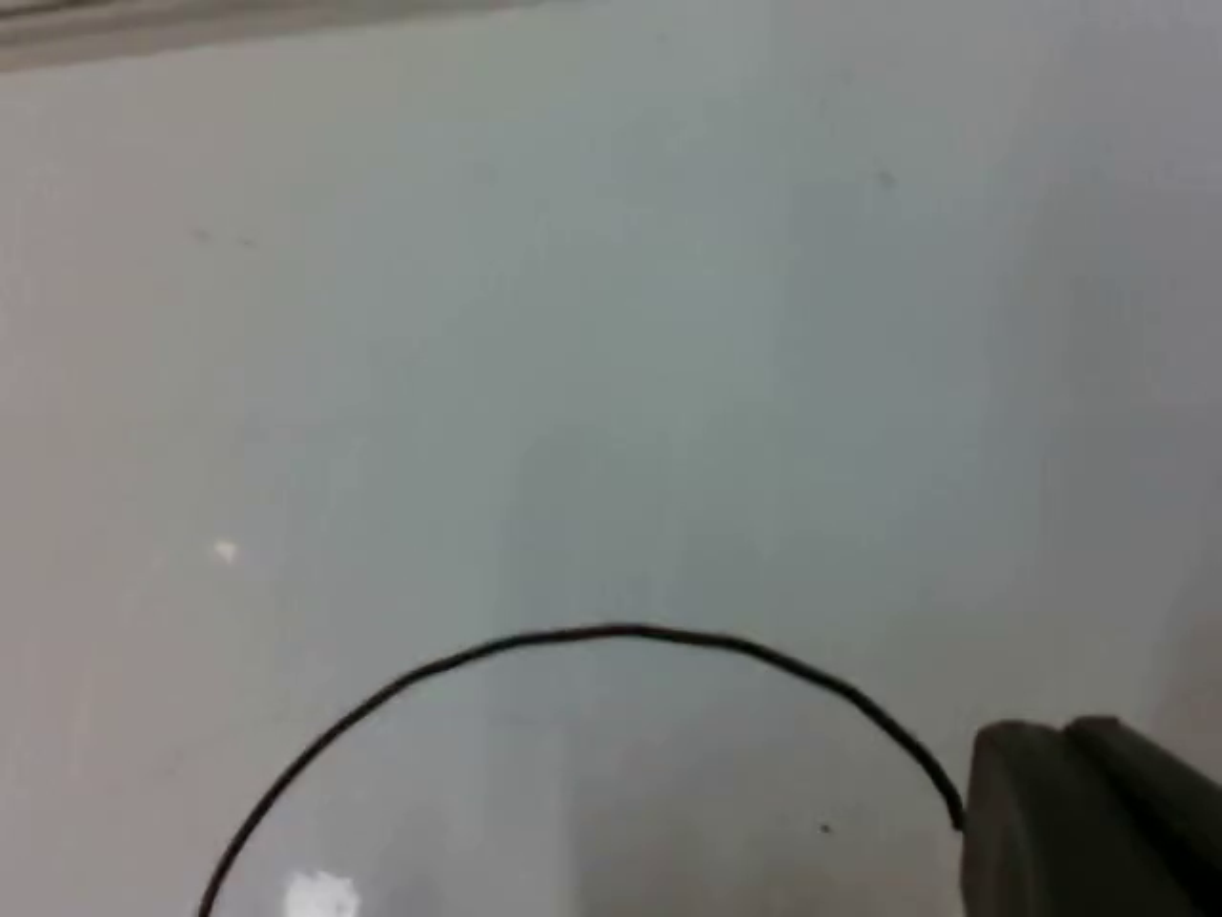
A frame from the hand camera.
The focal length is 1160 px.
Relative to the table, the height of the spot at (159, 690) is 0 inches.
